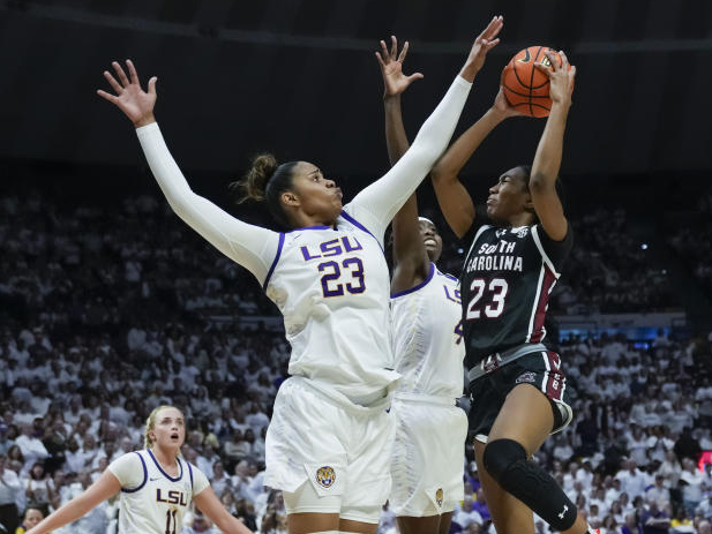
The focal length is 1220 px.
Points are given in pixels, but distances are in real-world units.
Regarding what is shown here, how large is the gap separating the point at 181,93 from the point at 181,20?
2.00m

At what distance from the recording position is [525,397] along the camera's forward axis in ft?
18.1

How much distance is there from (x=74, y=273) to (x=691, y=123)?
14.4 meters

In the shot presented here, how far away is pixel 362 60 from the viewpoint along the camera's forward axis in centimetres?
2602

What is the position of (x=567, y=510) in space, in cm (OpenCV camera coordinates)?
(91, 105, 526)

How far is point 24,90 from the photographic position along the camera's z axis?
973 inches

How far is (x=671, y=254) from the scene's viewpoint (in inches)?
1118

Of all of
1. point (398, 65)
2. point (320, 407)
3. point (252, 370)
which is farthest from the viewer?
point (252, 370)

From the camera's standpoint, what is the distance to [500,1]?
25059 mm

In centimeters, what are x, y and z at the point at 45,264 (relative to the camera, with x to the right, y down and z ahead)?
(-604, -5, 2382)

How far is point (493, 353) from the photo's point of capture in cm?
578

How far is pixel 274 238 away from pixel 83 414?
12.2 m

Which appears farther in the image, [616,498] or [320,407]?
[616,498]

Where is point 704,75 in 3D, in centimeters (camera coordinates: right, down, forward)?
(776, -426, 2689)

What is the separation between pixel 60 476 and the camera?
46.0 ft

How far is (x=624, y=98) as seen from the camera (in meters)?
27.4

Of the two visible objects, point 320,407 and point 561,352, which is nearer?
point 320,407

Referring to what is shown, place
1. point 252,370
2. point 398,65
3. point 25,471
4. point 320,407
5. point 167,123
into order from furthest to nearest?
point 167,123 → point 252,370 → point 25,471 → point 398,65 → point 320,407

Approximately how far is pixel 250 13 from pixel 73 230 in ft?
18.9

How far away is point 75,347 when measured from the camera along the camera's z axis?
2100 centimetres

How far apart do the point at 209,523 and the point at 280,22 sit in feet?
44.9

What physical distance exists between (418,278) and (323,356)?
5.89 feet

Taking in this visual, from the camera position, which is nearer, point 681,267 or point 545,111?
point 545,111
